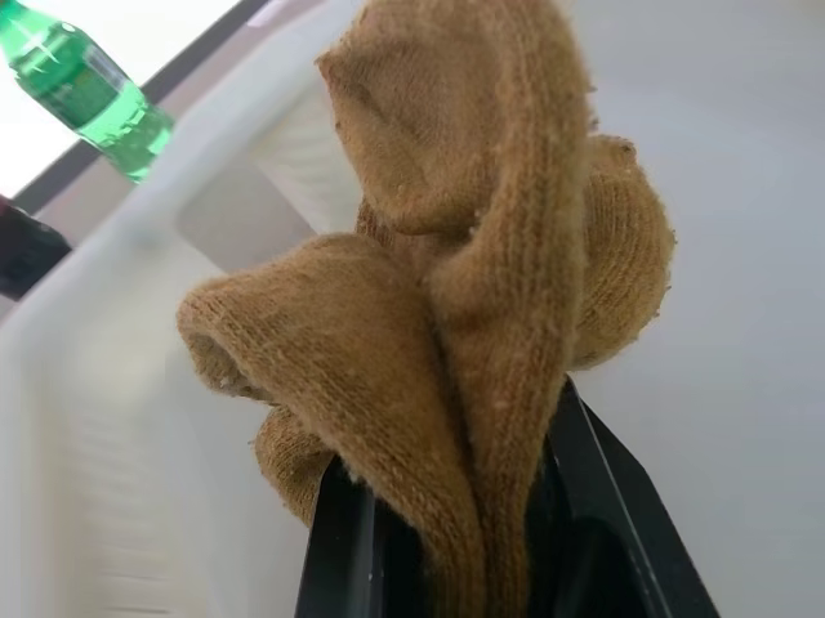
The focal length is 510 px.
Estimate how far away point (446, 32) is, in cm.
6.1
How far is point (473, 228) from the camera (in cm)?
6.7
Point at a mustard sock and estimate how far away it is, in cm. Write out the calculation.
Location: (478, 296)
Opposite edges: (348, 468), (579, 54)
Span in pixels = √((579 − 348)² + (468 − 54)²) = 474 px
True span ≈ 5.1 cm
Distance from the camera = focal length × true span / span in pixels = 510 × 5.1 / 474 = 5.5 cm
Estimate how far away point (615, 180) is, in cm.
7.0
